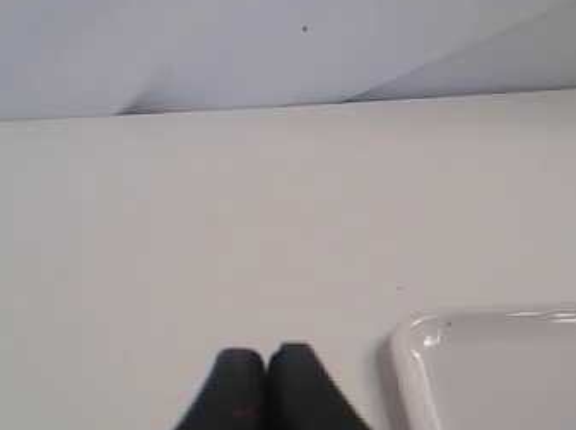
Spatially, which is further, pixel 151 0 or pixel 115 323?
pixel 151 0

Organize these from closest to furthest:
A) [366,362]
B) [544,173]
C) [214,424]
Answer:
[214,424] < [366,362] < [544,173]

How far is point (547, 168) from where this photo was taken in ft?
1.872

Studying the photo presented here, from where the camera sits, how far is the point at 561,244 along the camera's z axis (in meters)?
0.491

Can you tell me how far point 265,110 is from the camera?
68.4cm

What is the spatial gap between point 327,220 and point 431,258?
74 mm

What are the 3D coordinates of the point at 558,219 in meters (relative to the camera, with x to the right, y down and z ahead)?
(0.162, 0.003, 0.515)

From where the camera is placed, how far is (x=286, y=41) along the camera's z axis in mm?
656

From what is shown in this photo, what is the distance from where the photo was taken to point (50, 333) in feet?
1.463

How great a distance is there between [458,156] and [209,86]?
0.210 metres

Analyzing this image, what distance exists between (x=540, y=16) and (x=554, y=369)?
0.345 m

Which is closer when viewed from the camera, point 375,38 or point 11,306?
point 11,306

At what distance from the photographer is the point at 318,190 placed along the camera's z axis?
0.563 metres

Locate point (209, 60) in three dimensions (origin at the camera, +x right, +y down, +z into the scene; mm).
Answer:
(-62, -122, 663)

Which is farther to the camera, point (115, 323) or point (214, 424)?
point (115, 323)

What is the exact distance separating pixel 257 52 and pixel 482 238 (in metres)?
0.254

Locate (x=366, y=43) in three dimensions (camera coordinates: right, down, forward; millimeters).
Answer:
(61, -134, 660)

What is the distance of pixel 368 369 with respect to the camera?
40.8 centimetres

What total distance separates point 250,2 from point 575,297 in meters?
0.329

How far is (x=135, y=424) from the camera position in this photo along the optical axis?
386 millimetres

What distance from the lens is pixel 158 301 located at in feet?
1.528

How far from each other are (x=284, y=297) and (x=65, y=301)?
0.124 m

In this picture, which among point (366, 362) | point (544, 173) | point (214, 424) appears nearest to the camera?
point (214, 424)
